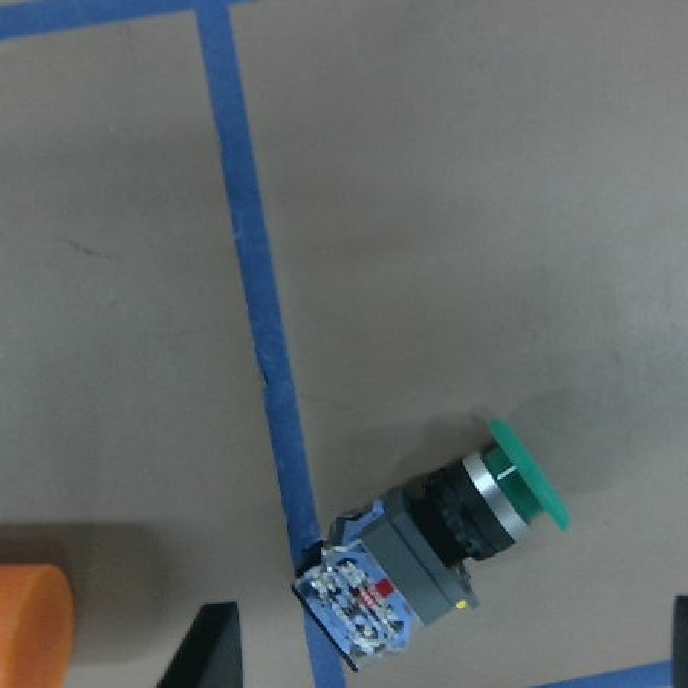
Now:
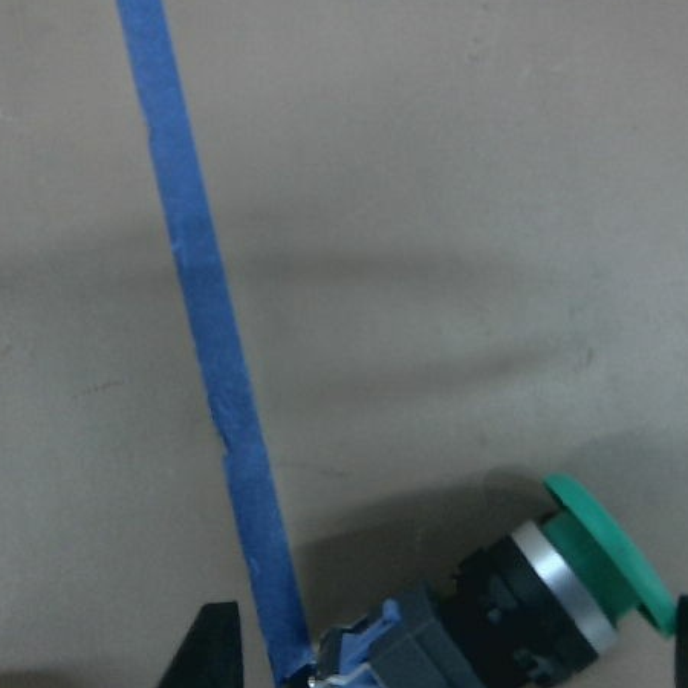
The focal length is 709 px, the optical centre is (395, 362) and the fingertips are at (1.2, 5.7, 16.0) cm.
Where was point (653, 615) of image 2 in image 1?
[554, 519]
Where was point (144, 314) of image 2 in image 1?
[212, 284]
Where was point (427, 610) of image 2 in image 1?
[402, 508]
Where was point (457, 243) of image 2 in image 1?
[443, 247]
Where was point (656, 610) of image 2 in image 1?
[555, 516]
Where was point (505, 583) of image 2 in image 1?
[454, 492]
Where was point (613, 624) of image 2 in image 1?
[526, 522]
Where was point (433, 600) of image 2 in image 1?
[407, 501]
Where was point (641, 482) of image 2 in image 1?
[560, 427]
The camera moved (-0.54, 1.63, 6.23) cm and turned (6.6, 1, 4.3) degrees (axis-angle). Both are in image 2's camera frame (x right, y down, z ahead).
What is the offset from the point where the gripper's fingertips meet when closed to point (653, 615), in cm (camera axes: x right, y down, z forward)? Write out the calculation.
In image 1: (554, 519)
Lens distortion: small
With the camera's turn undone = (554, 519) rotated by (-6.6, -1, -4.3) degrees = (561, 594)
Shift in x = 561 − 653 = -92 px
Pixels from centre = 561 − 395 = 166 px
Depth = (focal length × move right − pixels from centre × move ahead) / shift = (709 × (-0.54) − 166 × 6.23) / (-92) = (-382.86 − 1034.18) / (-92) = -1417.04 / (-92) = 15.4 cm
Right of the camera = (x − centre x) × depth / focal length = (653 − 395) × 15.4 / 709 = 5.6 cm
Down from the camera = (y − centre y) × depth / focal length = (615 − 362) × 15.4 / 709 = 5.5 cm
Offset = (right, down, depth) − fingertips = (5.6, 5.5, 15.4) − (1.2, 5.7, 16.0) = (4.4, -0.2, -0.6) cm
Between the fingers? maybe
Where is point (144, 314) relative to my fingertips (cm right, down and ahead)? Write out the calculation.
In image 1: (212, 284)
Lens distortion: small
With the camera's turn undone = (212, 284) rotated by (-6.6, -1, -4.3) degrees = (197, 380)
Shift in y = 380 − 314 = 66 px
Pixels from centre = 380 − 362 = 18 px
Depth = (focal length × move down − pixels from centre × move ahead) / shift = (709 × 1.63 − 18 × 6.23) / 66 = (1155.67 − 112.14) / 66 = 1043.53 / 66 = 15.8 cm
Right of the camera = (x − centre x) × depth / focal length = (144 − 395) × 15.8 / 709 = -5.6 cm
Down from the camera = (y − centre y) × depth / focal length = (314 − 362) × 15.8 / 709 = -1.1 cm
Offset = (right, down, depth) − fingertips = (-5.6, -1.1, 15.8) − (1.2, 5.7, 16.0) = (-6.8, -6.8, -0.2) cm
Between the fingers? no
